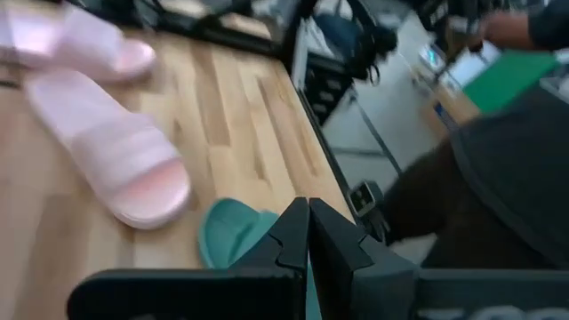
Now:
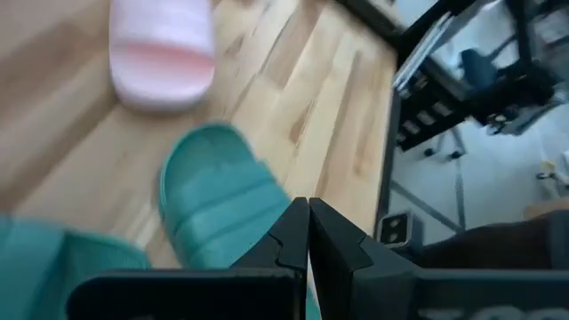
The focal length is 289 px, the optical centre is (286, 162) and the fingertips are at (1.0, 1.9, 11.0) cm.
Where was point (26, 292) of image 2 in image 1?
out of view
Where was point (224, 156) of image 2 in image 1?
[234, 223]
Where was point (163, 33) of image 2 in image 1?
[140, 163]
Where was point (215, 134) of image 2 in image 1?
[220, 211]
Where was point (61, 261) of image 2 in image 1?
out of view
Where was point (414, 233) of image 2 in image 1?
[374, 192]
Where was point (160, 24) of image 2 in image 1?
[134, 157]
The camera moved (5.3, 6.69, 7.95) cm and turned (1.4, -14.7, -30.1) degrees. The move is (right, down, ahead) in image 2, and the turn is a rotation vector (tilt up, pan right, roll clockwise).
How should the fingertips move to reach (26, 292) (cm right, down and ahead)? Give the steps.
Match in image 1: out of view, so can't triangulate
Depth ≈ 14.5 cm
Right of the camera ≈ -13.2 cm
Down from the camera ≈ 6.6 cm
From the fingertips = (right, down, depth) - fingertips = (-13.2, 6.6, 14.5) - (1.0, 1.9, 11.0) = (-14.2, 4.7, 3.5) cm
If I closed now, would that point be between the fingertips? no
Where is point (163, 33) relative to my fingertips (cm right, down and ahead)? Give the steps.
Match in image 1: (140, 163)
Lens distortion: small
With the camera's turn undone = (140, 163) rotated by (-1.4, 14.7, 30.1) degrees = (237, 120)
Parallax in y = 120 - 33 = 87 px
Pixels from centre = 120 - 162 = -42 px
Depth = (focal length * move down - pixels from centre * move ahead) / parallax = (289 * 6.69 - (-42) * 7.95) / 87 = (1933.41 - (-333.9)) / 87 = 2267.31 / 87 = 26.1 cm
Right of the camera ≈ -11.2 cm
Down from the camera ≈ -11.7 cm
From the fingertips = (right, down, depth) - fingertips = (-11.2, -11.7, 26.1) - (1.0, 1.9, 11.0) = (-12.2, -13.6, 15.1) cm
If I closed now, would that point be between the fingertips? no
